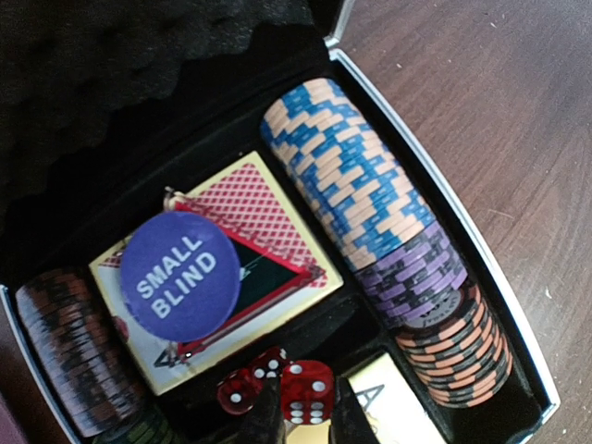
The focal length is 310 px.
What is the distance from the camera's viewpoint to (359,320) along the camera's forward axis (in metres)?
0.123

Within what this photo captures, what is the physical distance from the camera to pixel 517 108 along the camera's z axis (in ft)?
0.524

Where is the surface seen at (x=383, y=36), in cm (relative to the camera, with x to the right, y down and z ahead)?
(4.9, -12.1, 16.4)

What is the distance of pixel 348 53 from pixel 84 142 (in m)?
0.146

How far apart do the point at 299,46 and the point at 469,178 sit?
0.110 m

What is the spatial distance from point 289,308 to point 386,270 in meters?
0.039

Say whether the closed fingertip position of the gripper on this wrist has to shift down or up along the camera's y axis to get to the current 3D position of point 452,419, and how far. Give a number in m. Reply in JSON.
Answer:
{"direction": "down", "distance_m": 0.033}

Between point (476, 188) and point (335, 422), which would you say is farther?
point (476, 188)

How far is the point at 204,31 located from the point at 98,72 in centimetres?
3.9

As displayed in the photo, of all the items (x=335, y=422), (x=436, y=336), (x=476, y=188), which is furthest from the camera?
(x=476, y=188)

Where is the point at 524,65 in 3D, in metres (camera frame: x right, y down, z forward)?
(0.161, -0.122, 0.167)

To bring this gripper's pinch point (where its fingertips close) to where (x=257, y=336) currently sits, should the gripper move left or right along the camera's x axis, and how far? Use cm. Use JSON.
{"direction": "left", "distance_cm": 1.9}

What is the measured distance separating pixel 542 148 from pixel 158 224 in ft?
0.718

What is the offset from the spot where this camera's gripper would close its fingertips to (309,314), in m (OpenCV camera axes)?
(0.001, -0.020, 0.030)

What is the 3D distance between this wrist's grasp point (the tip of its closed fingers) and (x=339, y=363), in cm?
2.9

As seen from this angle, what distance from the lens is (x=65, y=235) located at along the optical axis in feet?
0.337

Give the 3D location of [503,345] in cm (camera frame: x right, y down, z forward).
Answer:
(7.9, 4.5, 10.0)

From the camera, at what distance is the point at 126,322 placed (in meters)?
0.112

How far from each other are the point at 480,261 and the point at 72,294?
0.557 feet

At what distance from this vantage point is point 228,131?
0.371 ft

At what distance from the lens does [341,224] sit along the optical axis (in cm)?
10.8

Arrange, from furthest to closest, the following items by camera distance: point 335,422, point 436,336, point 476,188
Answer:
point 476,188, point 436,336, point 335,422

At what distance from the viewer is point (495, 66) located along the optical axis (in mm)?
165

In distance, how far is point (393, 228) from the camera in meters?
0.101

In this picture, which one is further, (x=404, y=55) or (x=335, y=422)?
(x=404, y=55)

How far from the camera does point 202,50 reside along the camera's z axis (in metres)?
0.097
